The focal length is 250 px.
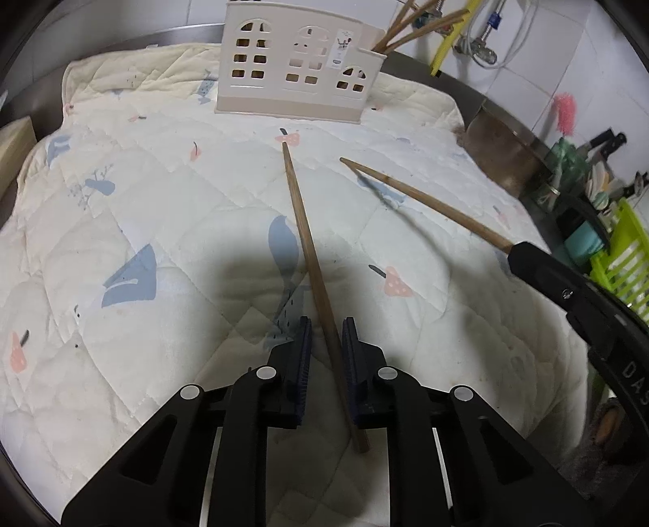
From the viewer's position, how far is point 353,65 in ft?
0.733

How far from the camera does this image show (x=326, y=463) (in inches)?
3.43

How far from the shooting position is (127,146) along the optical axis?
17.3cm

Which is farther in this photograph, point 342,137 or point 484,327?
point 342,137

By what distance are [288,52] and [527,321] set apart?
359 mm

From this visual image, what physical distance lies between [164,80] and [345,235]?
1.129 feet

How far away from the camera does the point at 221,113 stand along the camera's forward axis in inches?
9.40

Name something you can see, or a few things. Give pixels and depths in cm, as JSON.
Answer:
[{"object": "quilted cream mat", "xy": [122, 203], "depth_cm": 13.7}]

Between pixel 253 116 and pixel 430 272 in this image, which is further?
pixel 253 116

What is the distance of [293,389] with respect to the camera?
0.072 meters

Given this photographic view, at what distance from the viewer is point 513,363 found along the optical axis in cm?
13.9

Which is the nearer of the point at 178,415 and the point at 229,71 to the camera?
the point at 178,415

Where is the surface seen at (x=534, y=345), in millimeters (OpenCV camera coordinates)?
(186, 74, 156)

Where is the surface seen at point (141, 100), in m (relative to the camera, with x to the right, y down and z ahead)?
(-0.259, -0.226, 0.219)

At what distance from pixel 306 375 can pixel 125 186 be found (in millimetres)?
196

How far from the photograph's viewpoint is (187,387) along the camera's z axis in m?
0.066

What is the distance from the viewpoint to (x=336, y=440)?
0.312ft

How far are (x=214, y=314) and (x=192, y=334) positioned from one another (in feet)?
0.053
